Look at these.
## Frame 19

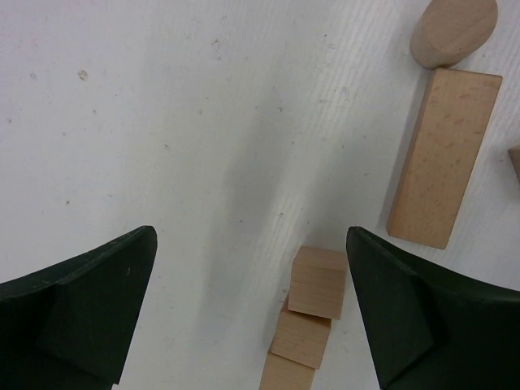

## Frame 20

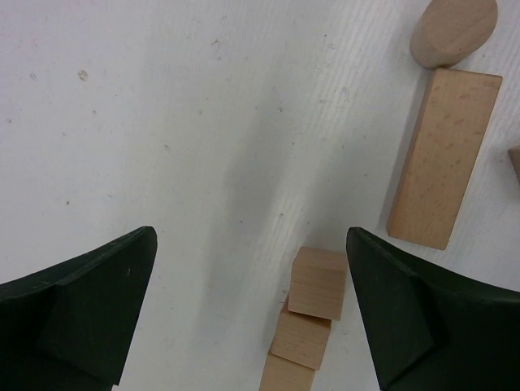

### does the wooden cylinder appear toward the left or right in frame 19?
Right.

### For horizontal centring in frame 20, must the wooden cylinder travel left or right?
Left.

